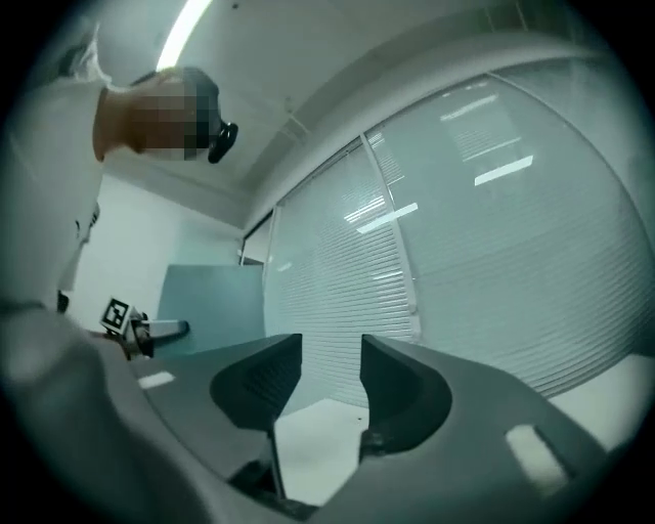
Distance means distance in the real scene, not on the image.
**Say how far point (216, 216) is from point (224, 188).**
0.546 meters.

**Need depth of point (394, 167) from the camera.**
0.675 meters.

**What's the spatial distance between point (217, 212) and point (314, 228)?**
1.951 meters.

**camera to point (314, 399) distance pls**
0.600 meters.

**Pick the farther one: point (313, 323) or point (314, 228).**
Point (314, 228).

**What's the distance to point (216, 216) from the camera position?**
1.966 meters.

**Estimate depth: point (217, 212).**
1.993 meters.

**Find the depth of point (224, 188).**
2.130 meters.

